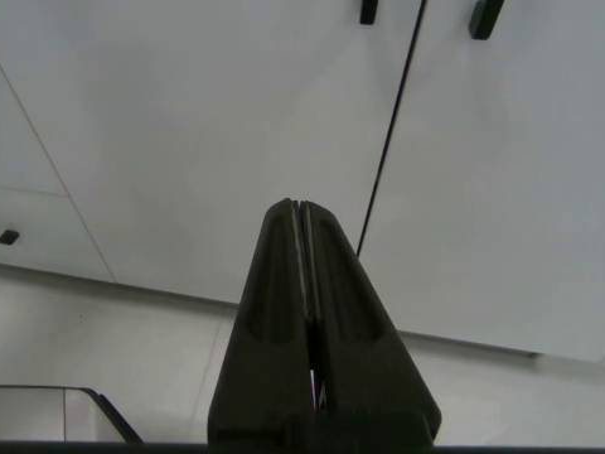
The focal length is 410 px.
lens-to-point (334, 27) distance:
34.8 cm
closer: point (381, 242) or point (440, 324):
Point (381, 242)
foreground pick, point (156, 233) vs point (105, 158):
Point (105, 158)
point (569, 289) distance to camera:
55.7 cm
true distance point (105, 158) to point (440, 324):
54.9 cm
